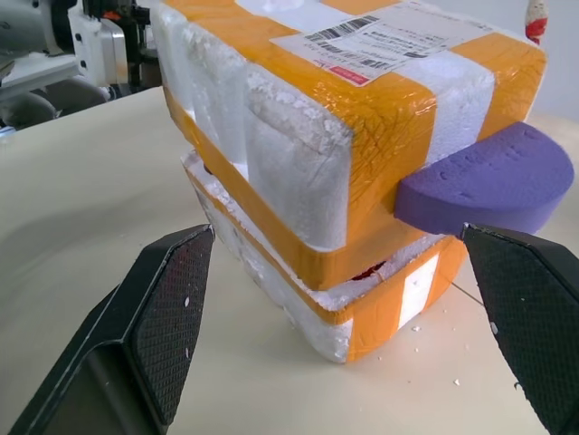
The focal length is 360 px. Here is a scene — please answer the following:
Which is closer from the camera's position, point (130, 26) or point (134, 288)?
point (134, 288)

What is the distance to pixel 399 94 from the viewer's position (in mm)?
117

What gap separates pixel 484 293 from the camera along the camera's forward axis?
0.093 m

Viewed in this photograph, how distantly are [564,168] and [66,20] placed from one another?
1.170 ft

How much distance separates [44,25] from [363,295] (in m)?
0.332

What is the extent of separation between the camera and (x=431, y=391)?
0.257 m

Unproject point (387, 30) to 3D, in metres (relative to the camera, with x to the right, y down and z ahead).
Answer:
(0.045, -0.084, 0.160)

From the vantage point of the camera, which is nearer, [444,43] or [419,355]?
[444,43]

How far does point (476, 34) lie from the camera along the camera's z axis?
15.4 cm

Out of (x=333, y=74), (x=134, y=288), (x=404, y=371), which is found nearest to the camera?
(x=134, y=288)

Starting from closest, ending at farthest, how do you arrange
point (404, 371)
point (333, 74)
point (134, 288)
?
point (134, 288)
point (333, 74)
point (404, 371)

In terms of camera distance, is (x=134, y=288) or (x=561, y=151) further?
(x=561, y=151)

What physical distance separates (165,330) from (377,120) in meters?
0.084

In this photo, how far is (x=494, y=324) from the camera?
8.8cm

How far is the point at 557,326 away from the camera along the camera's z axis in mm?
66

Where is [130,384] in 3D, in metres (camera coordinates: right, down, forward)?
(-0.027, 0.029, 0.061)

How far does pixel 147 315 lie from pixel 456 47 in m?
0.151

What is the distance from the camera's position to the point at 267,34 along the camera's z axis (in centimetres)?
16.5

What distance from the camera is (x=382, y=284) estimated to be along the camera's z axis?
8.66 inches

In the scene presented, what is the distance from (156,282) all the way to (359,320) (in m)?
0.189

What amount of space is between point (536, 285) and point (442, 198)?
60 mm

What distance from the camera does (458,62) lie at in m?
0.134

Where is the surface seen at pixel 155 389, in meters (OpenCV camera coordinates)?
(-0.024, 0.031, 0.064)
